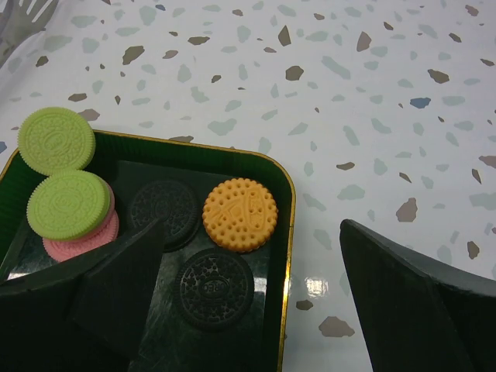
[request] By how much should the gripper move forward to bring its tips level with the round orange cookie?
[reply] roughly 0.029 metres
[request] How far is the round orange cookie laterally from where the fingertips are?
[reply] left by 0.007 metres
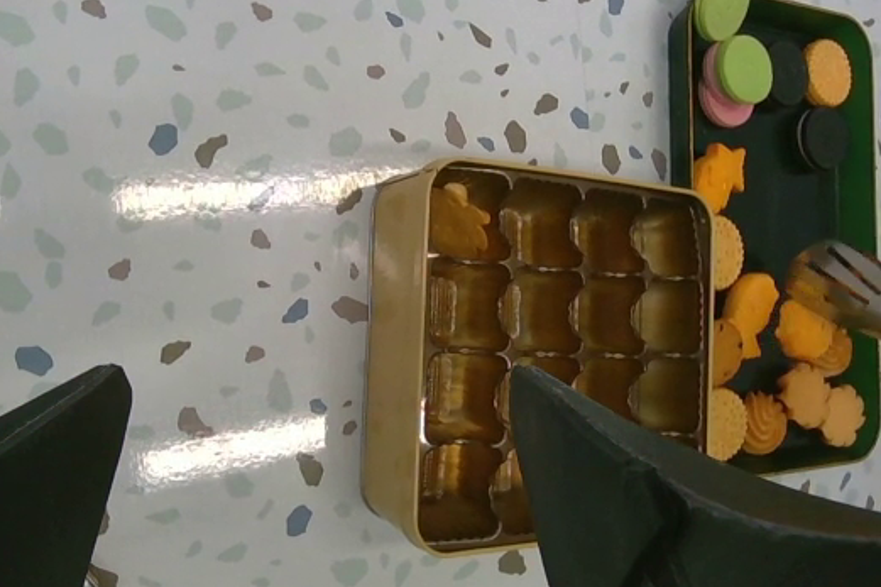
[request] By how much should the gripper move forward to bring its tips level with the box at (396, 366)?
[reply] roughly 0.090 metres
[request] How far is the box at (396, 366) laterally from where the fingertips are?
[reply] right by 0.029 metres
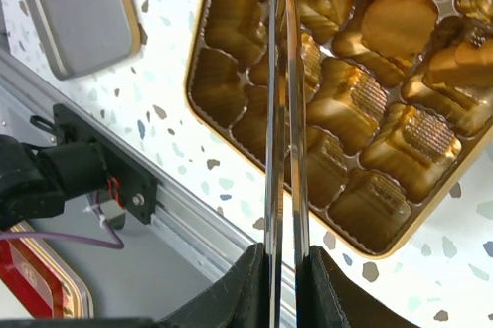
[request] By how much should the gripper move forward to bring its tips level with the silver lid at (76, 7)?
[reply] roughly 0.340 metres
[request] How far is the silver lid at (76, 7) laterally from where the fingertips are?
[reply] left by 0.226 metres
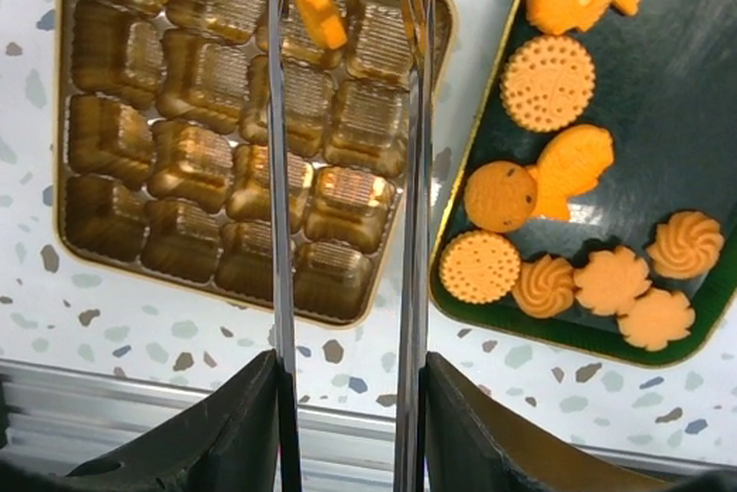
[request] By how much should the gripper move forward to bring its tips level with the cookie at (319, 0)?
[reply] roughly 0.165 metres
[request] How far is the cookie at (319, 0) laterally from where the fingertips are?
[reply] left by 0.015 metres
